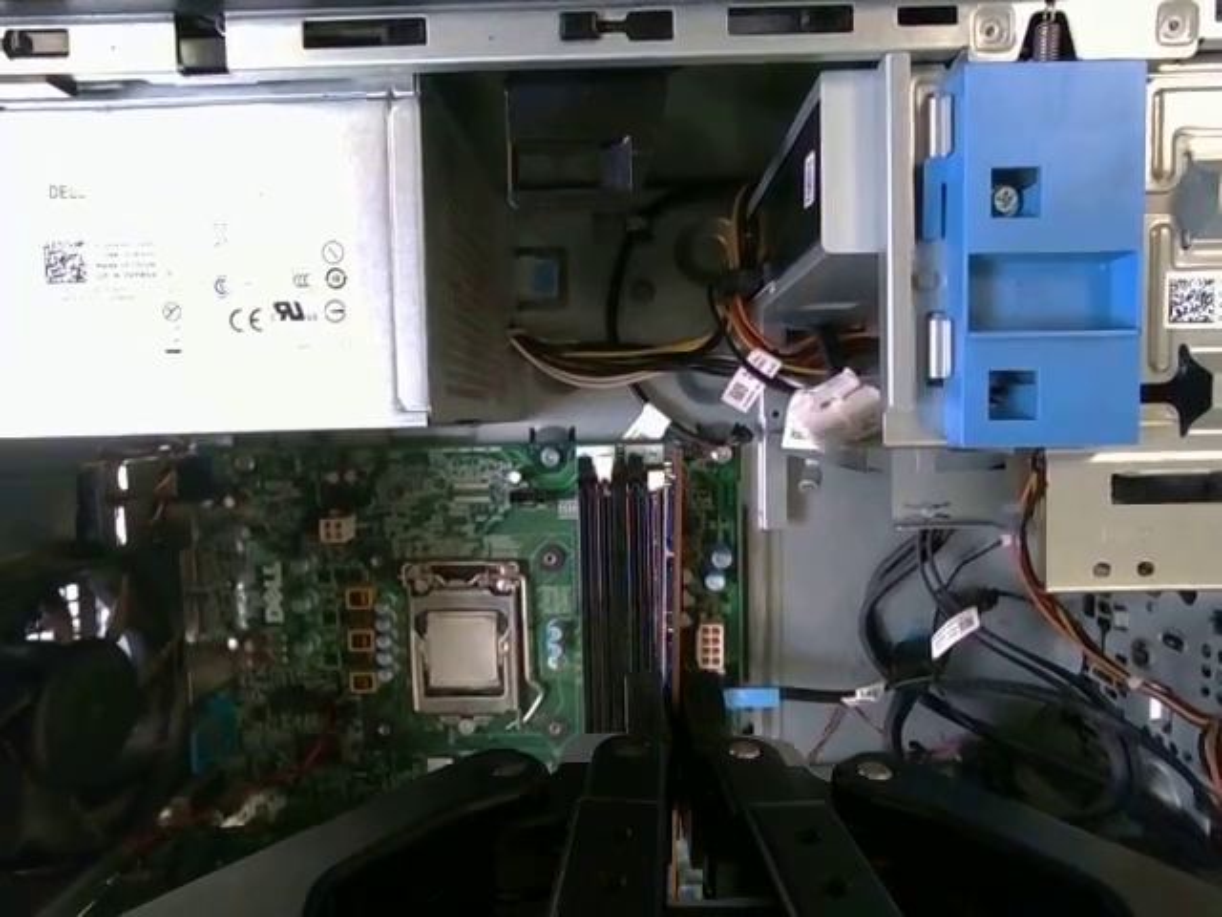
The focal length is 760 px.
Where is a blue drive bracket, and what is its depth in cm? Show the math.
Location: (1033, 205)
Endpoints: (1029, 446), (1035, 64)
Apparent size = √((1035 − 1029)² + (446 − 64)²) = 382 px
True size ≈ 8.1 cm
Depth = focal length × true size / apparent size = 760 × 8.1 / 382 = 16.1 cm
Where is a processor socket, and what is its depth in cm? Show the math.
Location: (464, 602)
Endpoints: (463, 561), (466, 716)
Apparent size = √((466 − 463)² + (716 − 561)²) = 155 px
True size ≈ 6.7 cm
Depth = focal length × true size / apparent size = 760 × 6.7 / 155 = 32.9 cm
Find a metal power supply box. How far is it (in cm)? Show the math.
Location: (226, 262)
Endpoints: (250, 91), (259, 430)
Apparent size = √((259 − 250)² + (430 − 91)²) = 339 px
True size ≈ 7.9 cm
Depth = focal length × true size / apparent size = 760 × 7.9 / 339 = 17.7 cm
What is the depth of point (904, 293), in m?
0.166
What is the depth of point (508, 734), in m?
0.330
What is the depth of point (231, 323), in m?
0.177
